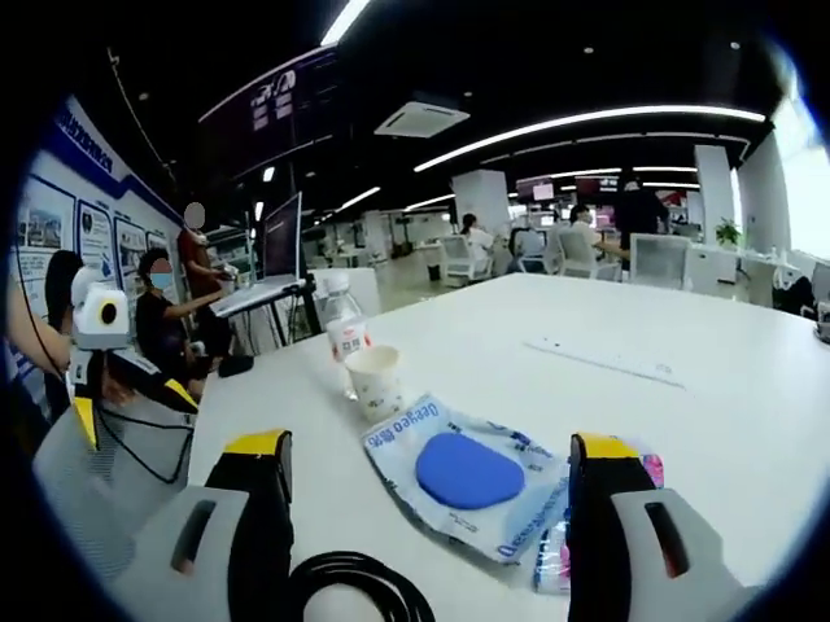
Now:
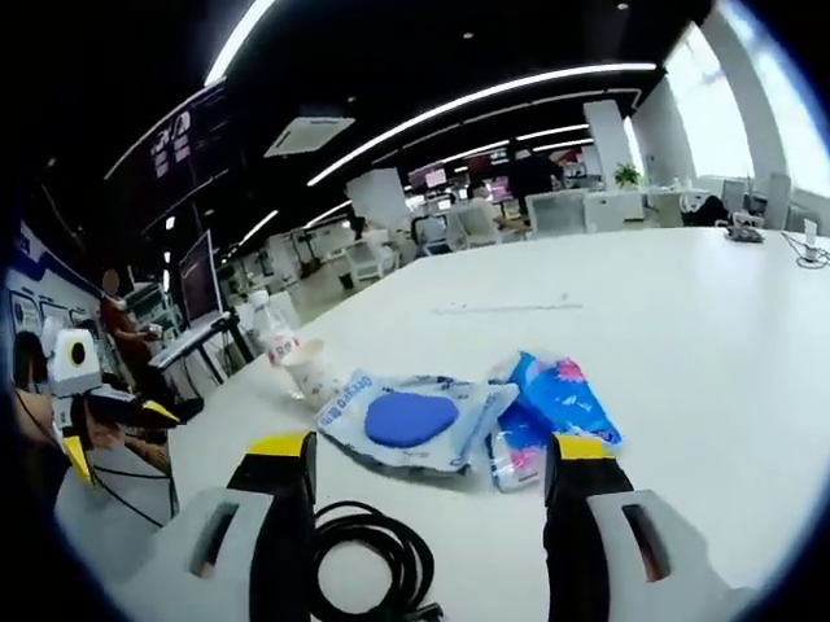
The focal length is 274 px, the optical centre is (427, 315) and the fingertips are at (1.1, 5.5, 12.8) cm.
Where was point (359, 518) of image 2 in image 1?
[364, 565]
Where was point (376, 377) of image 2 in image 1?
[445, 408]
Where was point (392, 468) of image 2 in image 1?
[431, 530]
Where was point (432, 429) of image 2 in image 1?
[490, 497]
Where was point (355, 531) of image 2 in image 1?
[356, 578]
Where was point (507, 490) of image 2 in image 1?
[545, 592]
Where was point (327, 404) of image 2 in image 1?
[382, 423]
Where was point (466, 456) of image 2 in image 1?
[518, 550]
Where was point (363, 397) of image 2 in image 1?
[425, 427]
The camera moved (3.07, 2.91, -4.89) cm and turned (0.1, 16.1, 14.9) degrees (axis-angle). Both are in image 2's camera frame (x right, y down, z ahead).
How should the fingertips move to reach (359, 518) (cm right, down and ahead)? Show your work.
Match in image 1: (364, 565)
Lens distortion: too large to triangulate
Depth ≈ 16.8 cm
Right of the camera ≈ -5.4 cm
Down from the camera ≈ 16.1 cm
Offset = (right, down, depth) - fingertips = (-5.4, 16.1, 16.8) - (1.1, 5.5, 12.8) = (-6.5, 10.6, 4.0) cm
Between the fingers? no
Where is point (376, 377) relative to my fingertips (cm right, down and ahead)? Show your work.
Match in image 1: (445, 408)
Lens distortion: small
Corrected for the turn = (445, 408) rotated by (-0.1, -16.1, -14.9) degrees = (392, 412)
Parallax in y = 412 - 377 = 35 px
Pixels from centre = 412 - 315 = 97 px
Depth = (focal length * move down - pixels from centre * move ahead) / parallax = (274 * 2.91 - 97 * (-4.89)) / 35 = (797.34 - (-474.33)) / 35 = 1271.67 / 35 = 36.3 cm
Right of the camera ≈ -7.0 cm
Down from the camera ≈ 8.5 cm
Offset = (right, down, depth) - fingertips = (-7.0, 8.5, 36.3) - (1.1, 5.5, 12.8) = (-8.1, 3.0, 23.5) cm
Between the fingers? no
